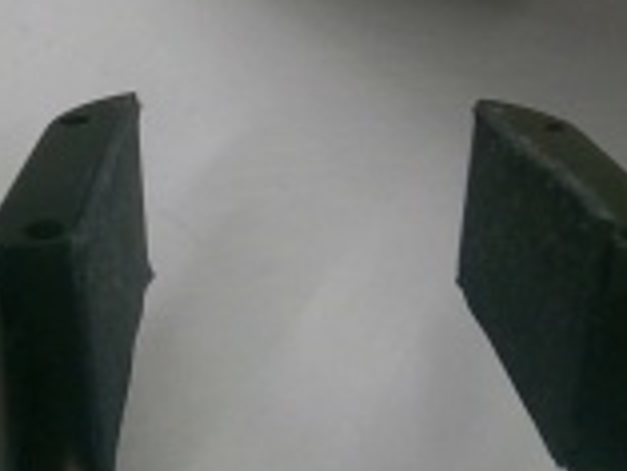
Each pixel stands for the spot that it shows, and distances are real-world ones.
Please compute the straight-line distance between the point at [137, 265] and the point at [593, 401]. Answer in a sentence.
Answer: The segment joining the point at [137, 265] and the point at [593, 401] has a length of 5.2 centimeters.
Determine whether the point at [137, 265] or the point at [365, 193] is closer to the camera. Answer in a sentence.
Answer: Of the point at [137, 265] and the point at [365, 193], the shallower in depth is the point at [137, 265].
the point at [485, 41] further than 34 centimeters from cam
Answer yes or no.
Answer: no
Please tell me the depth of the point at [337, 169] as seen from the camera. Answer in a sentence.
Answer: The point at [337, 169] appears at a camera distance of 15.8 centimeters.
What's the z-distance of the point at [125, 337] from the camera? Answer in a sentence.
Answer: The distance from the camera to the point at [125, 337] comes out to 9.4 centimeters.
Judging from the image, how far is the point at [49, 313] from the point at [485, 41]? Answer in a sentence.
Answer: The distance separating the point at [49, 313] and the point at [485, 41] is roughly 13.2 centimeters.
